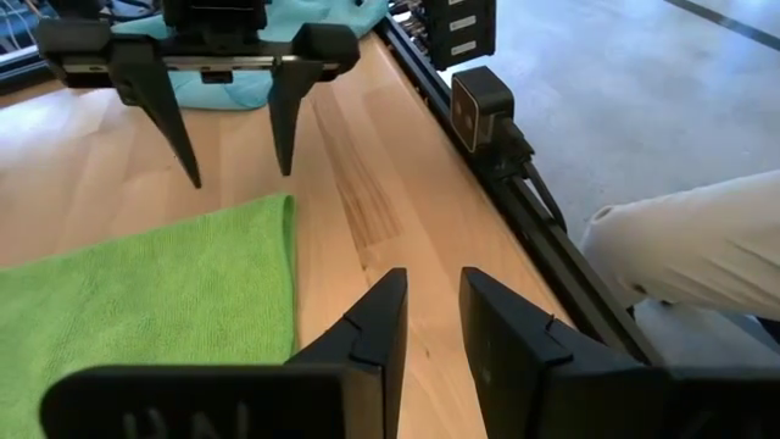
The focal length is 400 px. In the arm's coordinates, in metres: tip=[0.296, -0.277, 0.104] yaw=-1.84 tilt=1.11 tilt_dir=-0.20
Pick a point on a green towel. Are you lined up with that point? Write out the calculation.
Green towel: pixel (174, 294)
Where the gripper would land if it went straight down: (447, 418)
Offset right in the image ≈ -0.176 m
Offset up in the image ≈ 0.085 m
Image right, in the arm's axes = (cos(yaw), sin(yaw)) = (cos(-1.84), sin(-1.84)) = (-0.266, -0.964)
Image up, in the arm's axes = (-sin(yaw), cos(yaw)) = (0.964, -0.266)
Move = offset right × image right + offset up × image up = -0.176 × (-0.266, -0.964) + 0.085 × (0.964, -0.266) = (0.129, 0.147) m
Target = tip + move = (0.296, -0.277) + (0.129, 0.147) = (0.425, -0.130) m
Distance to move = √(0.129² + 0.147²) = 0.196 m
Lined up (within 0.02 m)? 0.196 ≥ 0.02, so no
